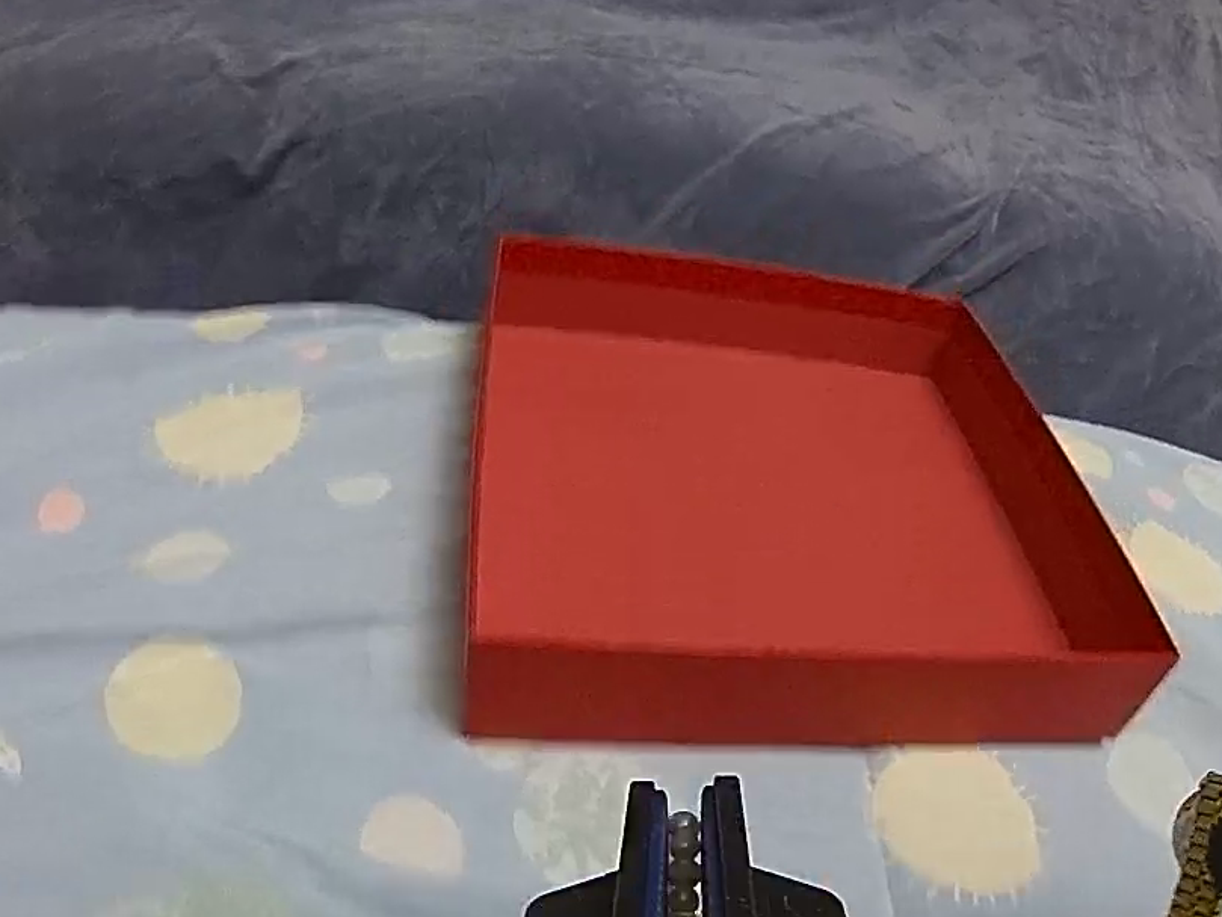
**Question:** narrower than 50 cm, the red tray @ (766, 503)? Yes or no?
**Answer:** yes

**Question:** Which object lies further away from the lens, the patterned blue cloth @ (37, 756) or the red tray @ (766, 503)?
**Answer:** Looks like the red tray.

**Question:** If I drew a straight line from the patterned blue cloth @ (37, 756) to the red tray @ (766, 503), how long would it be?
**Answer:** Close to 0.288 m.

